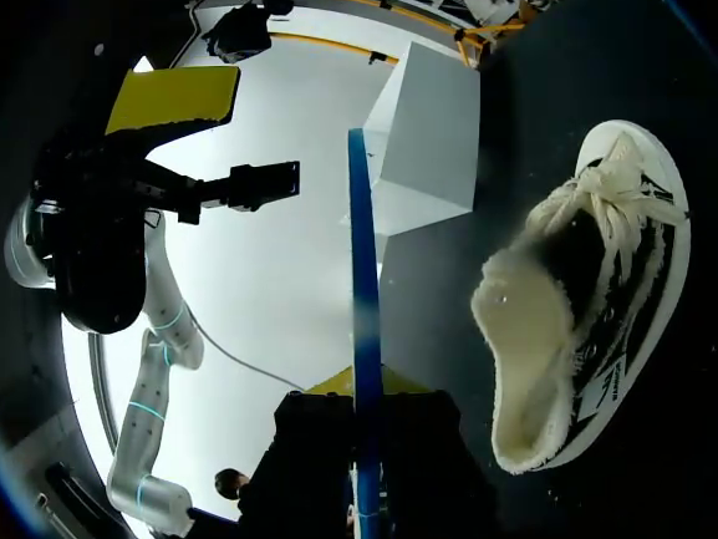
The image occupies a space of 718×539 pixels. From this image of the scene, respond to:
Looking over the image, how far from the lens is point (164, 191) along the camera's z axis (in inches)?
5.17

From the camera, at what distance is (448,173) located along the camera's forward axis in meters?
0.331

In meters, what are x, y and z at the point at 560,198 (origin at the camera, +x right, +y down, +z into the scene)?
(0.108, -0.039, 0.107)

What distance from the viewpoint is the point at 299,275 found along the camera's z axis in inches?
60.40

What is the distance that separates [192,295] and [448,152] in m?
1.629

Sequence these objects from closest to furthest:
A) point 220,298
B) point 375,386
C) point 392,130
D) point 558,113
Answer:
1. point 375,386
2. point 558,113
3. point 392,130
4. point 220,298

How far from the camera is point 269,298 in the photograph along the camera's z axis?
1502 mm

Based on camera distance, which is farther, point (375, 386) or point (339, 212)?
point (339, 212)

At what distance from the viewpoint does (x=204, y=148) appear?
4.550ft

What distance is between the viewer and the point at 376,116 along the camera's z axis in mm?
583

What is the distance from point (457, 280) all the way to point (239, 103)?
184.6cm

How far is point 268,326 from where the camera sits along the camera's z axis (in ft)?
4.933

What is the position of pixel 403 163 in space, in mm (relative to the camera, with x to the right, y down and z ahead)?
(57, -137, 317)

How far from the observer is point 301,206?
1.521 m

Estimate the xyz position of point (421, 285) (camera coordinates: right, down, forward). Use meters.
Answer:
(0.110, 0.029, 0.456)

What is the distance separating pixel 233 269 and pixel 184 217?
4.776ft

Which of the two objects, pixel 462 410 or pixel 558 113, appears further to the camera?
pixel 462 410

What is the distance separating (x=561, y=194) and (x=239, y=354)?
1707 mm

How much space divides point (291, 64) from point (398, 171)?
1.886 metres

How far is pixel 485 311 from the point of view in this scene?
0.457 feet

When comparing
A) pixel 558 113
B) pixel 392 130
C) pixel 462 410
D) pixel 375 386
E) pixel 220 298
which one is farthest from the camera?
pixel 220 298

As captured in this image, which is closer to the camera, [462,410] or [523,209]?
[523,209]

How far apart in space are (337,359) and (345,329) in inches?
7.95
